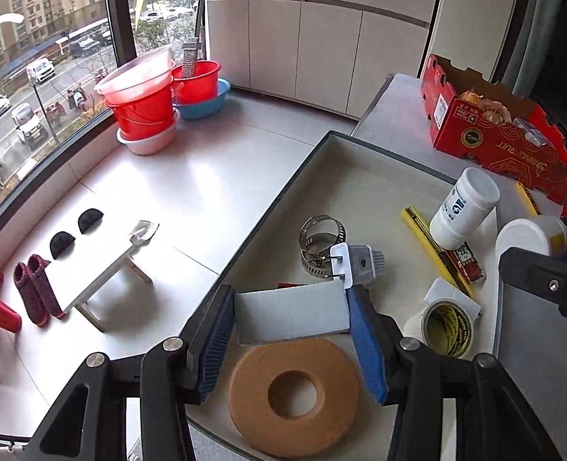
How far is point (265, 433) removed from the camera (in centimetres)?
12.8

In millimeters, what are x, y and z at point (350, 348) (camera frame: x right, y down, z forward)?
(46, 83, 174)

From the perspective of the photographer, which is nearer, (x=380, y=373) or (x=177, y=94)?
(x=380, y=373)

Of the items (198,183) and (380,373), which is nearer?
(380,373)

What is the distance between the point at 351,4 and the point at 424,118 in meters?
0.870

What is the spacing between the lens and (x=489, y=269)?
8.07 inches

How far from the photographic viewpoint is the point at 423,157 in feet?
1.051

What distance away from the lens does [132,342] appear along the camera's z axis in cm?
65.4

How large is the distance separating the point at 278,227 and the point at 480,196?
0.534 feet

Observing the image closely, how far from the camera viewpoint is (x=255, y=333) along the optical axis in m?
0.109

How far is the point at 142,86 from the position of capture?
2.840 ft

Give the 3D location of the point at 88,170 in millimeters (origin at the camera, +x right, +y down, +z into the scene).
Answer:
(-973, -290, 1081)

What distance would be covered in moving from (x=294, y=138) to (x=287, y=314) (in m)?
1.212

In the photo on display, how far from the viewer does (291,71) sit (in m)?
1.213

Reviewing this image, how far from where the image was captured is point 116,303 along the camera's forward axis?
719mm

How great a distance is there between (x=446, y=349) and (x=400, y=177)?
179mm

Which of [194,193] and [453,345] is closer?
[453,345]

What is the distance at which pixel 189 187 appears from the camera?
1.024 meters

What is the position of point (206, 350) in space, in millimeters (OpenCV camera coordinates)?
(-23, 36, 74)

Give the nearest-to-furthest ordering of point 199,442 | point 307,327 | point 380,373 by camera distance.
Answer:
point 380,373 → point 307,327 → point 199,442

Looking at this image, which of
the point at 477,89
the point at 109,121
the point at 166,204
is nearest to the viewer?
the point at 477,89

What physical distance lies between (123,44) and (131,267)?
107.8cm

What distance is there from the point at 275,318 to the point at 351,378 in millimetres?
79
